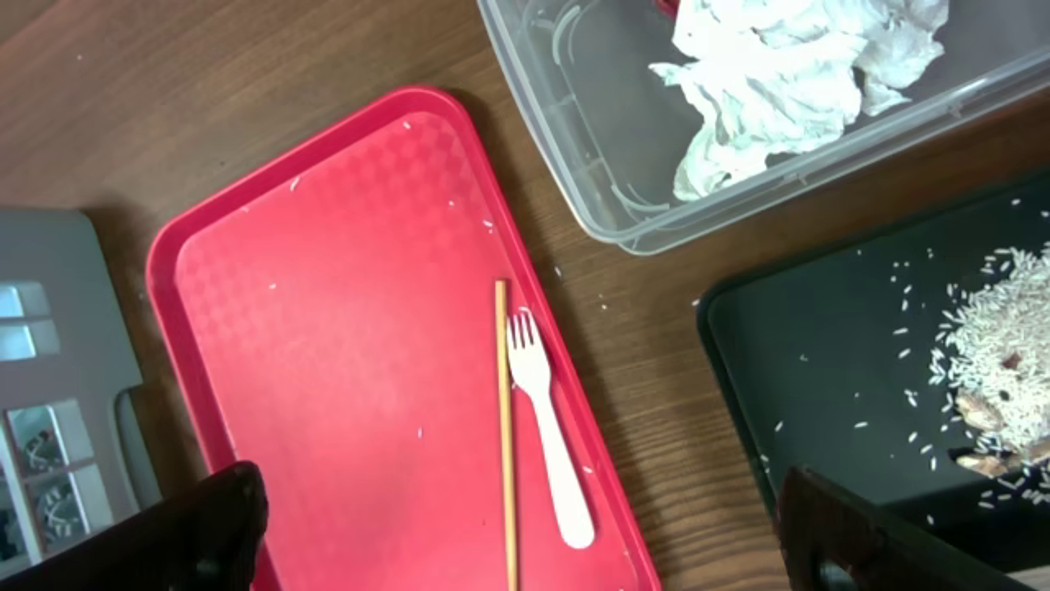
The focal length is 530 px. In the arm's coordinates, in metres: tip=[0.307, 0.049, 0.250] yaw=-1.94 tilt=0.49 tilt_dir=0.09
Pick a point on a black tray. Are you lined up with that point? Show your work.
Black tray: pixel (799, 319)
Where the gripper would land: (614, 351)
Error right in the image ≈ 0.110 m
Error up in the image ≈ 0.022 m
Image right, in the arm's axes = (cos(yaw), sin(yaw)) = (cos(-1.94), sin(-1.94)) = (-0.361, -0.933)
Image up, in the arm's axes = (-sin(yaw), cos(yaw)) = (0.933, -0.361)
Move = error right * image right + error up * image up = 0.110 * (-0.361, -0.933) + 0.022 * (0.933, -0.361) = (-0.019, -0.111) m
Goal = tip + move = (0.307, 0.049) + (-0.019, -0.111) = (0.288, -0.062) m
Length of the move = sqrt((-0.019)^2 + (-0.111)^2) = 0.113 m
Lined up (within 0.02 m)? 0.113 >= 0.02, so no
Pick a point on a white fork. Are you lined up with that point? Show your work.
White fork: pixel (530, 368)
Where the gripper would land: (614, 351)
Error right in the image ≈ -0.054 m
Error up in the image ≈ -0.012 m
Image right, in the arm's axes = (cos(yaw), sin(yaw)) = (cos(-1.94), sin(-1.94)) = (-0.361, -0.933)
Image up, in the arm's axes = (-sin(yaw), cos(yaw)) = (0.933, -0.361)
Move = error right * image right + error up * image up = -0.054 * (-0.361, -0.933) + (-0.012) * (0.933, -0.361) = (0.008, 0.055) m
Goal = tip + move = (0.307, 0.049) + (0.008, 0.055) = (0.315, 0.104) m
Length of the move = sqrt(0.008^2 + 0.055^2) = 0.056 m
Lined up (within 0.02 m)? 0.056 >= 0.02, so no
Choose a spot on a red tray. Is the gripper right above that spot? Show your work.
Red tray: pixel (322, 273)
Where the gripper would land: (614, 351)
Error right in the image ≈ -0.217 m
Error up in the image ≈ 0.052 m
Image right, in the arm's axes = (cos(yaw), sin(yaw)) = (cos(-1.94), sin(-1.94)) = (-0.361, -0.933)
Image up, in the arm's axes = (-sin(yaw), cos(yaw)) = (0.933, -0.361)
Move = error right * image right + error up * image up = -0.217 * (-0.361, -0.933) + 0.052 * (0.933, -0.361) = (0.127, 0.184) m
Goal = tip + move = (0.307, 0.049) + (0.127, 0.184) = (0.434, 0.233) m
Length of the move = sqrt(0.127^2 + 0.184^2) = 0.224 m
Lined up (within 0.02 m)? 0.224 >= 0.02, so no
